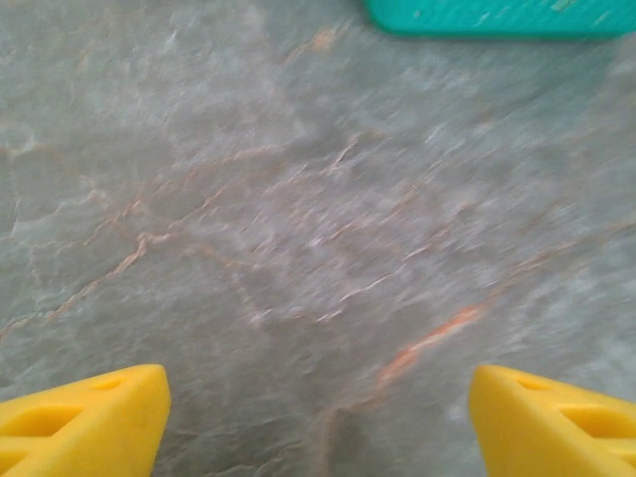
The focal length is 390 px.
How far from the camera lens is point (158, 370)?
0.091m

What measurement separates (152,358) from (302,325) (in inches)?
2.07

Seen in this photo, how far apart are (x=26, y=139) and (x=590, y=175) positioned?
269 millimetres

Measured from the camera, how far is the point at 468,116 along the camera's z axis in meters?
0.210

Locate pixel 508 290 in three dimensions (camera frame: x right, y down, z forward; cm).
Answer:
(8.3, 2.2, 16.4)

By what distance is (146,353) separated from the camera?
0.131m

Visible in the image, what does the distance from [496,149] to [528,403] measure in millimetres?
161

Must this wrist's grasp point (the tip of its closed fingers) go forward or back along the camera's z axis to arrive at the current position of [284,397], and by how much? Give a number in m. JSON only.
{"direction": "forward", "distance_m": 0.038}

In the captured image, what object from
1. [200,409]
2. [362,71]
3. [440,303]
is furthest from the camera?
[362,71]

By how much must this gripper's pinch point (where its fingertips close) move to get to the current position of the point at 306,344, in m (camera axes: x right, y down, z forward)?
(-0.004, 0.003, 0.048)

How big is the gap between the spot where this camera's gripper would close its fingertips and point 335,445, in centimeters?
4.8

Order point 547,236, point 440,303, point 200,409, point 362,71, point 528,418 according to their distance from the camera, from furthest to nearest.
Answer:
point 362,71
point 547,236
point 440,303
point 200,409
point 528,418

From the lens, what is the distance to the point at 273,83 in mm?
198

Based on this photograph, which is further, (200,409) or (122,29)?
(122,29)

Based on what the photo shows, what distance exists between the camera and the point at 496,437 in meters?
0.082

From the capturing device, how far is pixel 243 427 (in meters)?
0.126

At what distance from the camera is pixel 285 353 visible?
13.9cm

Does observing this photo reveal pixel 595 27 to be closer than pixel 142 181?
No

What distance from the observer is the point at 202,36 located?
20.6 cm

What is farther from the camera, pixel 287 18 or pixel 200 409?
pixel 287 18

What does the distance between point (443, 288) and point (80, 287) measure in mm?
138

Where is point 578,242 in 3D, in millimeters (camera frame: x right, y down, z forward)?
(125, 2, 182)

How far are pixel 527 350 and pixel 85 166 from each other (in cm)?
19.3

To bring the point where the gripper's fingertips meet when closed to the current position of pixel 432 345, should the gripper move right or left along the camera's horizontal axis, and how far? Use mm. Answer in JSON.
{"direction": "right", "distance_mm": 44}

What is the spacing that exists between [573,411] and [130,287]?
0.134m

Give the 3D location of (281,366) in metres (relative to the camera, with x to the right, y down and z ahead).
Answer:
(-0.011, 0.044, 0.136)

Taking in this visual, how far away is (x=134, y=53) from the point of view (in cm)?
19.2
